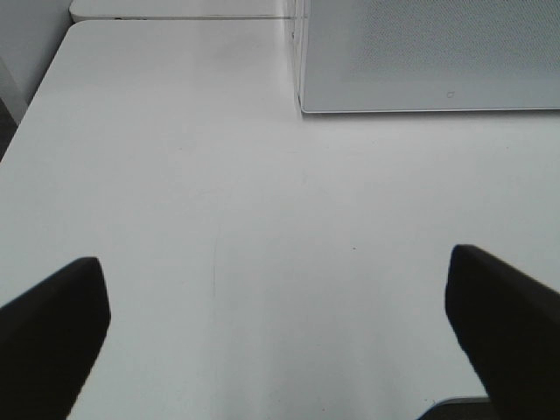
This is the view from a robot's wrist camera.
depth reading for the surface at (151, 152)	49.3 centimetres
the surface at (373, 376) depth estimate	33.1 centimetres
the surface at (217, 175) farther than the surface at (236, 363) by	13.3 centimetres
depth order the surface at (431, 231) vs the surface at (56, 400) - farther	The surface at (431, 231)
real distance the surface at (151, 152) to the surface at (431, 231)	31.3 centimetres
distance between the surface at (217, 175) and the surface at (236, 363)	20.4 centimetres
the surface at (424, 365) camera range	33.7 centimetres
